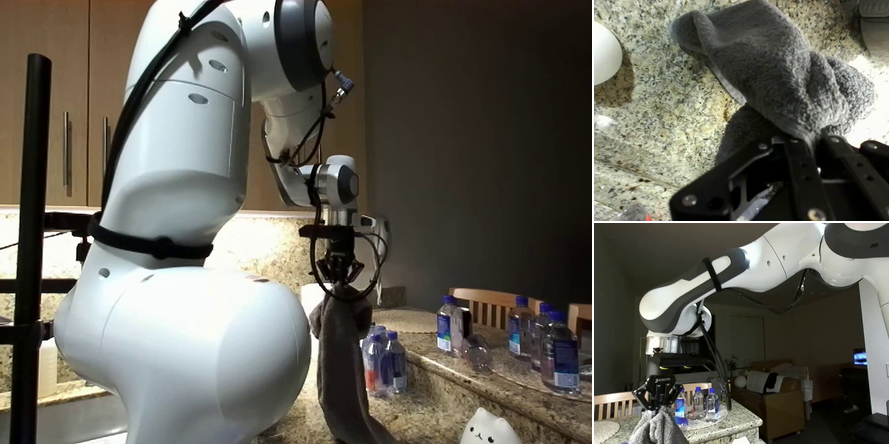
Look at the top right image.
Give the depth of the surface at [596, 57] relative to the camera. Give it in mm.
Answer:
Around 392 millimeters
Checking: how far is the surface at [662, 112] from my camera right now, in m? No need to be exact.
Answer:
Around 0.52 meters
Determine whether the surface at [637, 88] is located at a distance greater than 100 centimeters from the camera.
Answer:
Nope
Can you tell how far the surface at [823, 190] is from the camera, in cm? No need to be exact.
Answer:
Around 8 centimeters
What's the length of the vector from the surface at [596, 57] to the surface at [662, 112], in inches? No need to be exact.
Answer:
Around 7 inches
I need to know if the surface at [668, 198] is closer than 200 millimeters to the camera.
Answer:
Nope
